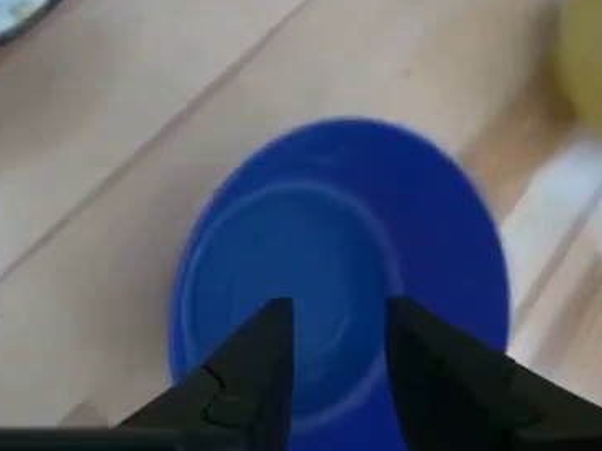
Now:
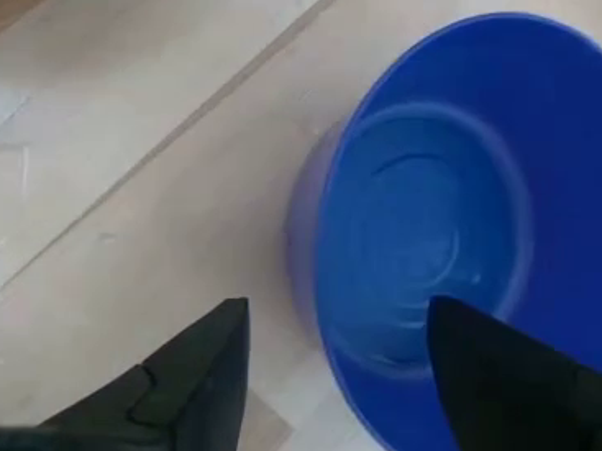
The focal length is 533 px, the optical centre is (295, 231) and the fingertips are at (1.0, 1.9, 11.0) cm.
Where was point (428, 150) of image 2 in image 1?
[304, 221]
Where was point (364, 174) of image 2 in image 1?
[246, 244]
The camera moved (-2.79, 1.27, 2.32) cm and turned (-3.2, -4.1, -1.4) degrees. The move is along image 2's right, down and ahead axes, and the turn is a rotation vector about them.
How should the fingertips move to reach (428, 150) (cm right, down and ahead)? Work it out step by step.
In image 1: (304, 221)
Lens distortion: small
Corrected for the turn = (304, 221) rotated by (3.2, 4.1, 1.4) degrees = (343, 192)
Shift in x = 343 - 428 = -85 px
Pixels from centre = 343 - 295 = 48 px
Depth = (focal length * move right - pixels from centre * move ahead) / shift = (533 * (-2.79) - 48 * 2.32) / (-85) = (-1487.07 - 111.36) / (-85) = -1598.43 / (-85) = 18.8 cm
Right of the camera = (x - centre x) * depth / focal length = (428 - 295) * 18.8 / 533 = 4.7 cm
Down from the camera = (y - centre y) * depth / focal length = (150 - 231) * 18.8 / 533 = -2.9 cm
From the fingertips = (right, down, depth) - fingertips = (4.7, -2.9, 18.8) - (1.0, 1.9, 11.0) = (3.7, -4.8, 7.8) cm
Between the fingers? no
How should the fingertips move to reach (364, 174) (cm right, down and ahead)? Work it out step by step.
In image 1: (246, 244)
Lens distortion: small
Corrected for the turn = (246, 244) rotated by (3.2, 4.1, 1.4) degrees = (284, 213)
Shift in x = 284 - 364 = -80 px
Pixels from centre = 284 - 295 = -11 px
Depth = (focal length * move right - pixels from centre * move ahead) / shift = (533 * (-2.79) - (-11) * 2.32) / (-80) = (-1487.07 - (-25.52)) / (-80) = -1461.55 / (-80) = 18.3 cm
Right of the camera = (x - centre x) * depth / focal length = (364 - 295) * 18.3 / 533 = 2.4 cm
Down from the camera = (y - centre y) * depth / focal length = (174 - 231) * 18.3 / 533 = -2.0 cm
From the fingertips = (right, down, depth) - fingertips = (2.4, -2.0, 18.3) - (1.0, 1.9, 11.0) = (1.4, -3.9, 7.3) cm
Between the fingers? no
